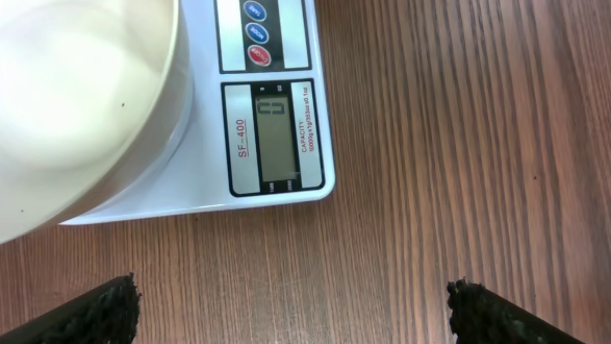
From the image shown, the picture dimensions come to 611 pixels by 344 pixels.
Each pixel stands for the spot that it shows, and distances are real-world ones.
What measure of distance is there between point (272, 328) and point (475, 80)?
8.34 inches

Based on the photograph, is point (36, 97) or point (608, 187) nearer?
point (36, 97)

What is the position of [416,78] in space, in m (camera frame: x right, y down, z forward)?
(0.075, -0.063, 0.230)

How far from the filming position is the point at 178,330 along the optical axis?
0.206m

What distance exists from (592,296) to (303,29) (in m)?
0.256

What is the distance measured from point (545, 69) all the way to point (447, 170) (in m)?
0.102

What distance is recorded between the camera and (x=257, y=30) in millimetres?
208

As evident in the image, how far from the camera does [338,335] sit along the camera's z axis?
0.210 m

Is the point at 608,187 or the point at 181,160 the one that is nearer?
the point at 181,160

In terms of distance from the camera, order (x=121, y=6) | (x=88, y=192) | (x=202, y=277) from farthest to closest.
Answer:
(x=202, y=277) → (x=121, y=6) → (x=88, y=192)

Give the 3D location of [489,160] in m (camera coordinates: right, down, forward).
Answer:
(0.124, -0.008, 0.226)

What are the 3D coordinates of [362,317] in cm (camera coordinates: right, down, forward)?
(3.6, 9.2, 21.2)

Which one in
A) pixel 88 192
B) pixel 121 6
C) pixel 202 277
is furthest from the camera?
pixel 202 277

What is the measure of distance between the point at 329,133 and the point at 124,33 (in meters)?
0.129

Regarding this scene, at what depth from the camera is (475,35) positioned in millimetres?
235

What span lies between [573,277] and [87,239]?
315 millimetres

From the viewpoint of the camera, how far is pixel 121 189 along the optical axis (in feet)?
0.431

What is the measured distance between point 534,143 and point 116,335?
25.7 cm

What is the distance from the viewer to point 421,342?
0.212 metres

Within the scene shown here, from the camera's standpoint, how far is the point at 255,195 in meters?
0.197

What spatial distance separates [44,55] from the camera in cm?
18.5

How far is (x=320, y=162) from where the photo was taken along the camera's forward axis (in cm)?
20.4
